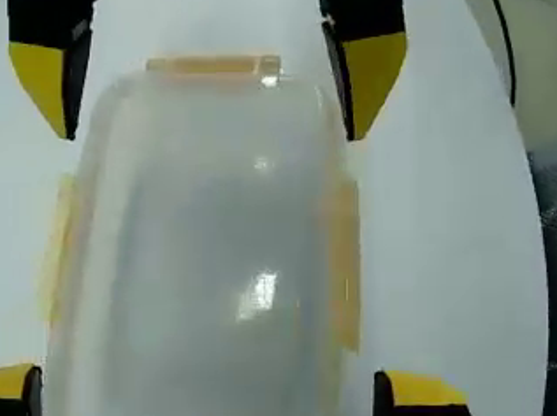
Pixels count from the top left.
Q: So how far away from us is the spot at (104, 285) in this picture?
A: Roughly 190 mm.
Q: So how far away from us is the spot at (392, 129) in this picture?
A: Roughly 232 mm.
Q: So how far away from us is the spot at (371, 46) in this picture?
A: Roughly 100 mm.
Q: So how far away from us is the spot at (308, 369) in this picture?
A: Roughly 181 mm.
